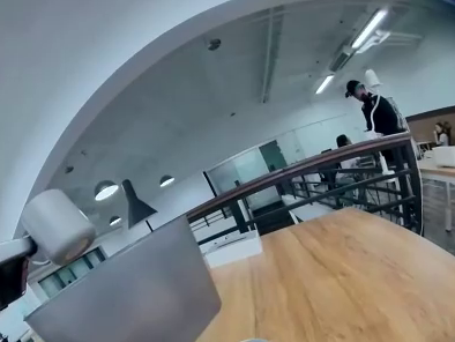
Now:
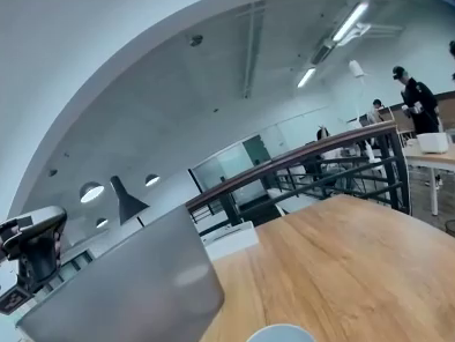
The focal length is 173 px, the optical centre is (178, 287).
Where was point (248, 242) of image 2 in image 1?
[252, 251]
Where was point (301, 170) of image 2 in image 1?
[317, 178]
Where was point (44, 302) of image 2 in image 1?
[53, 298]
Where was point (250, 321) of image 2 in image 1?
[241, 331]
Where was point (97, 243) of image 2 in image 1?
[110, 240]
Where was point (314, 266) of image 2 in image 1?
[311, 280]
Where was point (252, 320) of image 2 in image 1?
[243, 330]
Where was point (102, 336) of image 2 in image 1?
[100, 334]
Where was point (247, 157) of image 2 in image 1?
[263, 162]
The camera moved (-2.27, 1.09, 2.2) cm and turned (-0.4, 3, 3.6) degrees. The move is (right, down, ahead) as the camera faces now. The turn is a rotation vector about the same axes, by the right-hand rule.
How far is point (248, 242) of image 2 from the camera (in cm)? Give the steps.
In image 1: (252, 251)
Lens distortion: small
Without the rotation = (252, 251) rotated by (0.4, -3, -3.6) degrees = (239, 246)
Disparity in x = 239 - 248 = -9 px, too small to triangulate
Depth ≈ 58.9 cm
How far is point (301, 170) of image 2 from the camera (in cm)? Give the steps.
In image 1: (317, 178)
Lens distortion: too large to triangulate
Depth ≈ 296.5 cm
